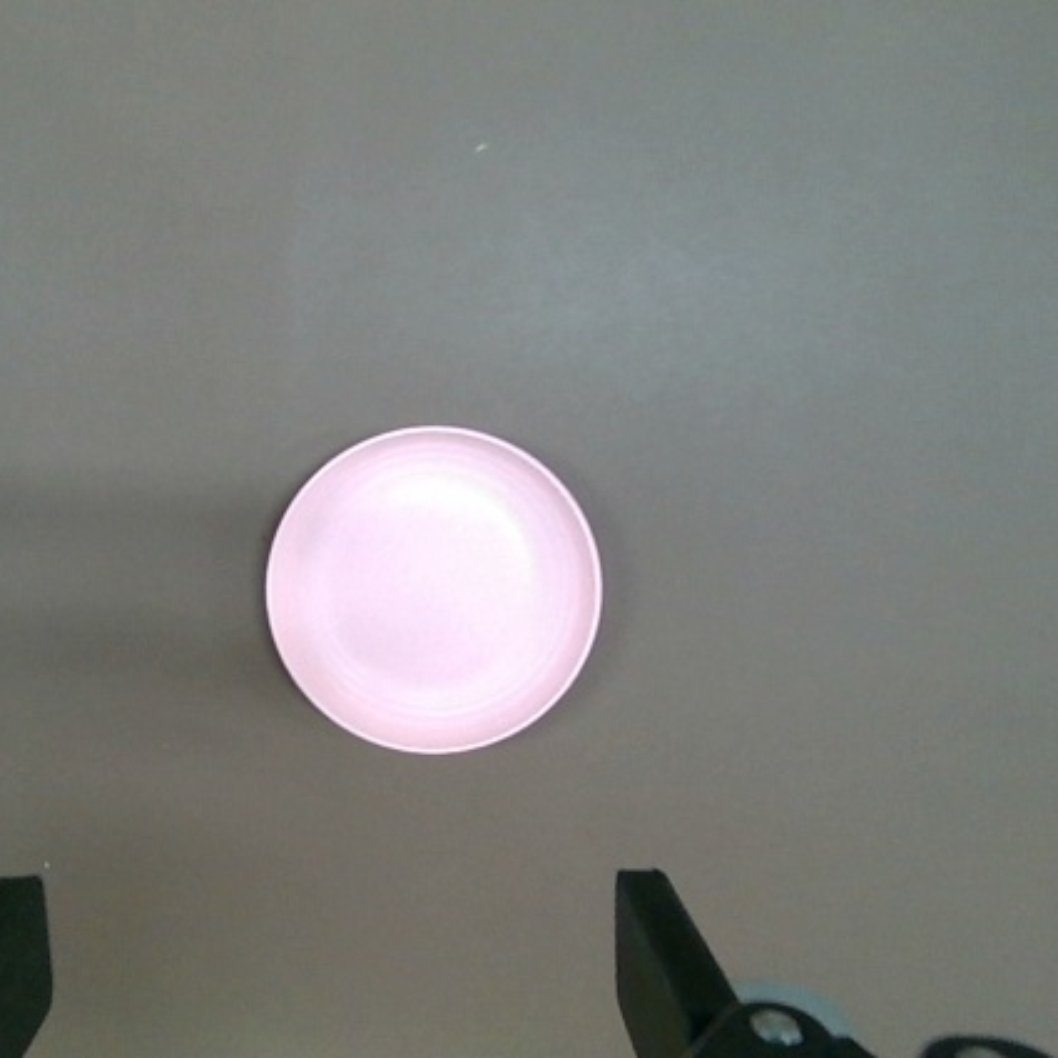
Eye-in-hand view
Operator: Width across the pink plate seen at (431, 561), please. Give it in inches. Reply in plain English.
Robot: The span of the pink plate seen at (431, 561) from edge to edge is 7.7 in.
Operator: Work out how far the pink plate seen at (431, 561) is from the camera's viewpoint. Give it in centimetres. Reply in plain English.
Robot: The pink plate seen at (431, 561) is at a depth of 57.8 cm.
